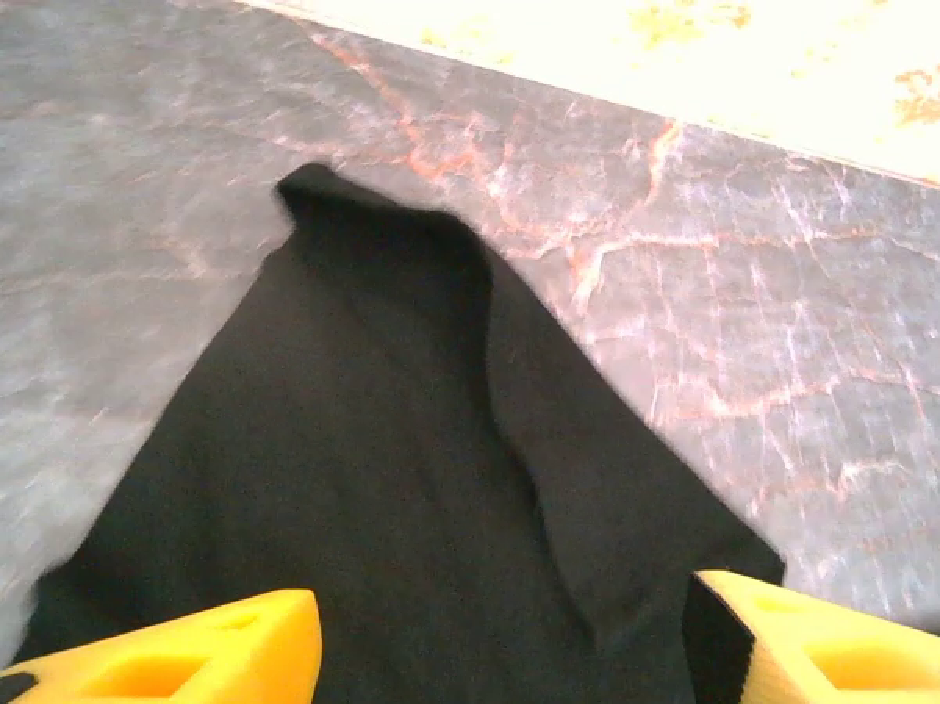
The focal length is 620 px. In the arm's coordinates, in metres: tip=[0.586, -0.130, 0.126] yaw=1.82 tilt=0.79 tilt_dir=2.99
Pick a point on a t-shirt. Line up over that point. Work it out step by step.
T-shirt: pixel (394, 441)
Where the gripper would land: (381, 573)
Offset right in the picture ~ 0.002 m
Offset up in the picture ~ 0.041 m
Picture right, in the arm's axes = (cos(yaw), sin(yaw)) = (cos(1.82), sin(1.82)) = (-0.247, 0.969)
Picture up, in the arm's axes = (-sin(yaw), cos(yaw)) = (-0.969, -0.247)
Move = offset right * picture right + offset up * picture up = 0.002 * (-0.247, 0.969) + 0.041 * (-0.969, -0.247) = (-0.040, -0.008) m
Goal = tip + move = (0.586, -0.130) + (-0.040, -0.008) = (0.546, -0.138) m
Distance to move = sqrt((-0.040)**2 + (-0.008)**2) = 0.041 m
Lined up already (within 0.02 m)? 0.041 >= 0.02, so no
